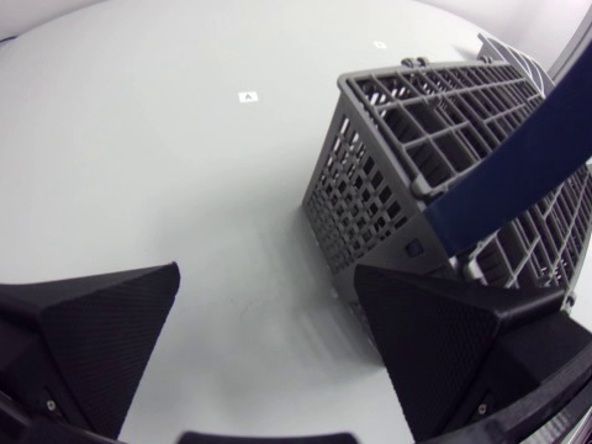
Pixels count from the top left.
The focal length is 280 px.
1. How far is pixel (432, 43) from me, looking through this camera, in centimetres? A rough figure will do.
38
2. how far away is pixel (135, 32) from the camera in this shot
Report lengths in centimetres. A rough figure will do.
27
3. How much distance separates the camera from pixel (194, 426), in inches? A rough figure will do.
6
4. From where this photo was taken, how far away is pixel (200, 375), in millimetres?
155
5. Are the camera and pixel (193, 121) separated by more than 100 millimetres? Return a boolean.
true
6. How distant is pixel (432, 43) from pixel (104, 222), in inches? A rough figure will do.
21
